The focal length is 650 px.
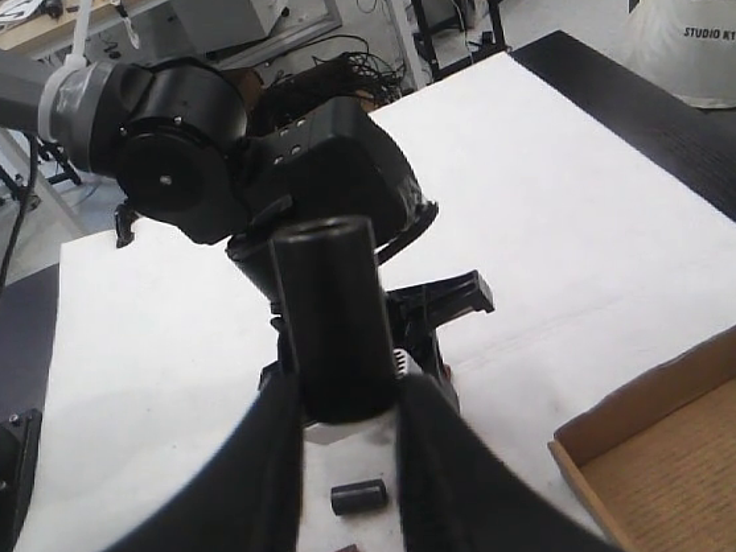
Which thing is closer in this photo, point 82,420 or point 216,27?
point 82,420

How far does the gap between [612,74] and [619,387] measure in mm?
391

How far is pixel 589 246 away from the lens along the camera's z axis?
0.528m

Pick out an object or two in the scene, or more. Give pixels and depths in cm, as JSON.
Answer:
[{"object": "black sleeve", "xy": [327, 312], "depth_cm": 11.4}]

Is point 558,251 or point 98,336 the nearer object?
point 558,251

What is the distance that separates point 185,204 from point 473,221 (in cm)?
33.4

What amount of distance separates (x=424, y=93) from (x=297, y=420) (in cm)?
72.8

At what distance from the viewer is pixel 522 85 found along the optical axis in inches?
28.54

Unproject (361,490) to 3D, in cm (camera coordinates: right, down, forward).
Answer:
(-0.4, 13.7, 42.4)

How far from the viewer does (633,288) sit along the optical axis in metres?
0.486

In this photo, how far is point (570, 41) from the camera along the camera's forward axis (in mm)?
760

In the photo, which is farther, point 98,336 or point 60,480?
point 98,336

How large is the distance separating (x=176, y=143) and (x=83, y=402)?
38.2 cm

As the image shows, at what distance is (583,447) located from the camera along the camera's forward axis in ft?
1.303

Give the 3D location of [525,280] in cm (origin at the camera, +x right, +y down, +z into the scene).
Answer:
(12.6, 0.3, 52.4)

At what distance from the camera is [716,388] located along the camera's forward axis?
0.412 meters

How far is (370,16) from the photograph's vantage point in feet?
9.361

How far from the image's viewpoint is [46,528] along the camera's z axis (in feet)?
1.644
